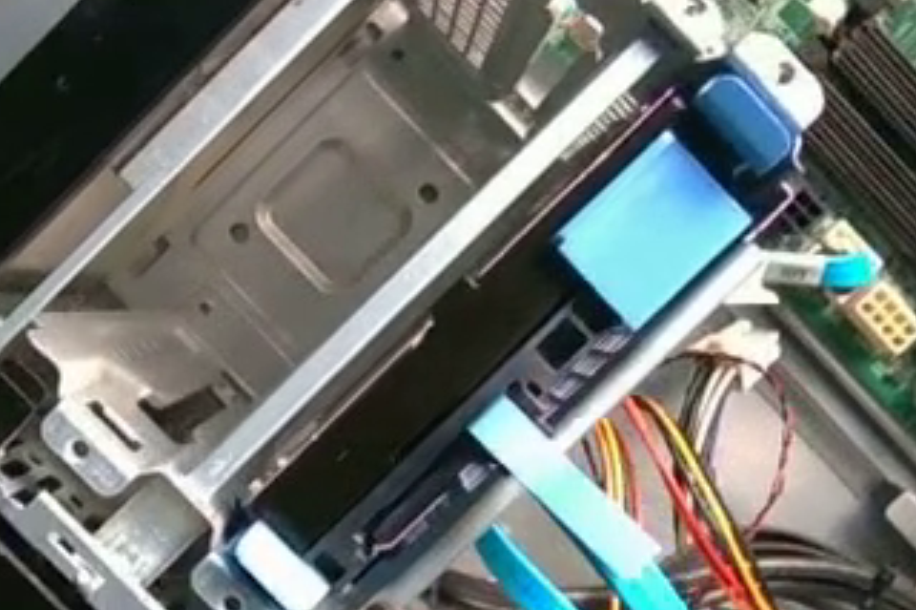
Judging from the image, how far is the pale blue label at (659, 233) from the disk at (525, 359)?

roughly 30 mm

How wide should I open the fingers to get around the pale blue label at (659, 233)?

roughly 27 mm

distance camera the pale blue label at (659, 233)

roughly 186 mm

